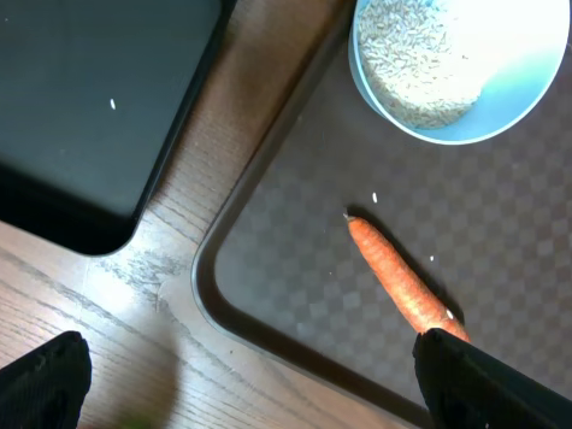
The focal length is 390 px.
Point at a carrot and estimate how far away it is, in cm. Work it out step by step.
Pixel: (422, 307)
Opposite edges: (389, 295), (414, 273)
Apparent span = sqrt((414 - 389)^2 + (295 - 273)^2) = 33 px
Real span: about 2.2 cm
Depth = focal length * real span / apparent span = 390 * 2.2 / 33 = 26.0 cm
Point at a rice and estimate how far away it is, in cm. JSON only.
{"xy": [419, 66], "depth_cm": 23.9}
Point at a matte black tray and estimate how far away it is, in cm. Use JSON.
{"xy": [502, 210], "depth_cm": 27.8}
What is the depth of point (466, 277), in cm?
28.6
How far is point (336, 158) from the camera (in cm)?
26.3
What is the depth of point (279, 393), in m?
0.299
